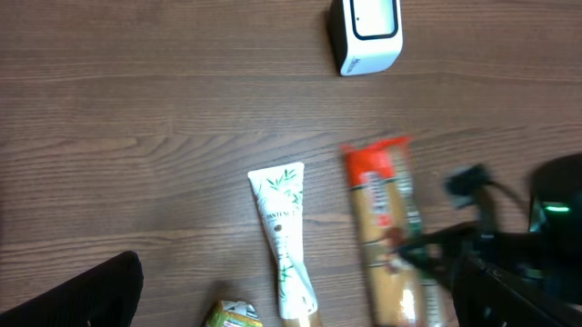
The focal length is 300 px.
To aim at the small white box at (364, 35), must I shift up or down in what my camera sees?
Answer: up
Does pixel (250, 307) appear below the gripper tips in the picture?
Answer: yes
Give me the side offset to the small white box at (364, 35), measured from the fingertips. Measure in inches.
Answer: right 4.0
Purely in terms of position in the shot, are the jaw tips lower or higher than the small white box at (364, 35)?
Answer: lower
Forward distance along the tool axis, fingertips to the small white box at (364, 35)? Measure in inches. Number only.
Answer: 15.0
